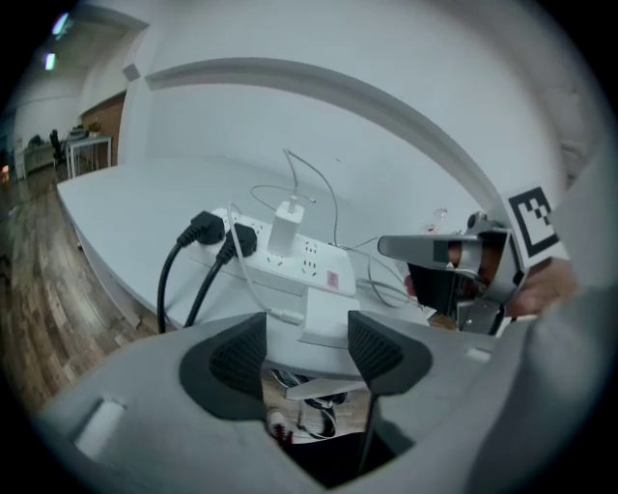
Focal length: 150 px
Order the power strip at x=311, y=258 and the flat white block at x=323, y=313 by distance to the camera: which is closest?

The flat white block is closest.

